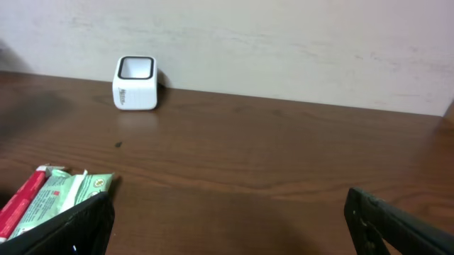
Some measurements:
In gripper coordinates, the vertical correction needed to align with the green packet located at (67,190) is 10.7 cm down.
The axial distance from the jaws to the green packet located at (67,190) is 13.9 cm.
